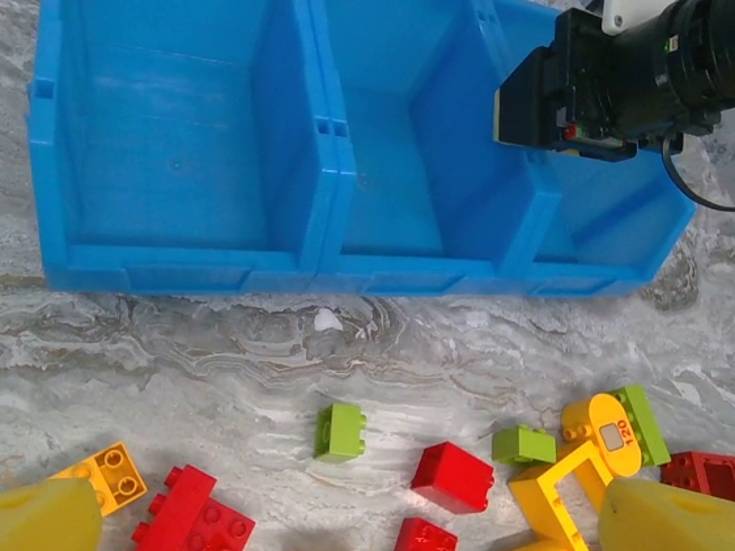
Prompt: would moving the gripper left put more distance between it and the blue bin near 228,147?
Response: no

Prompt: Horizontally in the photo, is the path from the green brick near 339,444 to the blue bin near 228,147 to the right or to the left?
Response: left

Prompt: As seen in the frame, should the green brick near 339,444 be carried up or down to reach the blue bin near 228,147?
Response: up

